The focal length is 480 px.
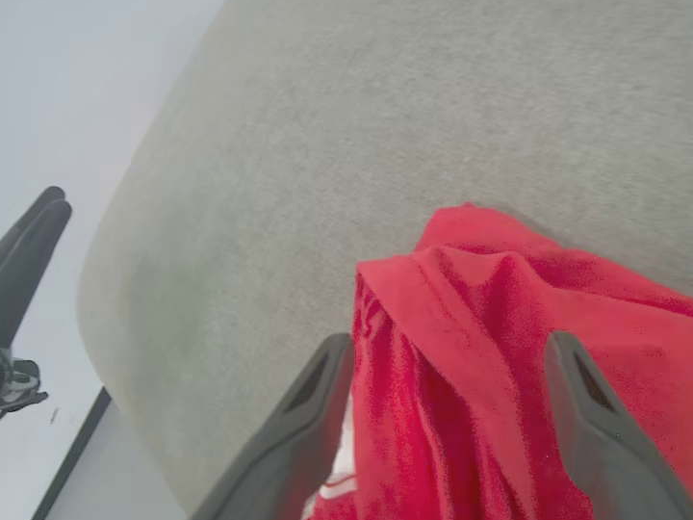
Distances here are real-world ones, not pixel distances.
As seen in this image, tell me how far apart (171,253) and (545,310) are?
32.4 centimetres

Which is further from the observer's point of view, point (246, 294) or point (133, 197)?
point (133, 197)

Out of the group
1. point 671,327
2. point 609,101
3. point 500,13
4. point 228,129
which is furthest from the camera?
point 228,129

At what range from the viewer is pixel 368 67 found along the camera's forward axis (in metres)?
0.327

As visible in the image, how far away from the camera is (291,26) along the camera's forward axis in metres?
0.417

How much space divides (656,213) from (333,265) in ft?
0.566

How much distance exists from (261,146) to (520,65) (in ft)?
0.655

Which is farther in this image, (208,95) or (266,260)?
(208,95)

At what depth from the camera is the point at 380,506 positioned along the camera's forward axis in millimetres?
136

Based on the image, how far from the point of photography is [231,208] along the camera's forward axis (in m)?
0.368

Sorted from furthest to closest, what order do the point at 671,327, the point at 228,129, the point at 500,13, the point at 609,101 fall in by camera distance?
the point at 228,129, the point at 500,13, the point at 609,101, the point at 671,327

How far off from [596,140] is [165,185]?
14.48 inches

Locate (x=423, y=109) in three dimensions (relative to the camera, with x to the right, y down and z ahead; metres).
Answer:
(0.047, -0.090, 0.279)

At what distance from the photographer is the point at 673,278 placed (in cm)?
16.4

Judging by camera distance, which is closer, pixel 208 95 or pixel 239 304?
pixel 239 304

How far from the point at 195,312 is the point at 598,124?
29.3cm

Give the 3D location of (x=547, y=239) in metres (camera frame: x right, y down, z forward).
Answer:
(0.088, -0.009, 0.196)

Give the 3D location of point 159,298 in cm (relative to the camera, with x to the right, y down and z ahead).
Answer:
(-14.3, 3.0, 40.5)

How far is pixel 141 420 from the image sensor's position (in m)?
0.387

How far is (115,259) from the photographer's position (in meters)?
0.469

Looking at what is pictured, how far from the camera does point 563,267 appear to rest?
7.18 inches

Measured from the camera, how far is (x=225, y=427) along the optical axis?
316 mm

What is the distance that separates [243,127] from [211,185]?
0.052 m
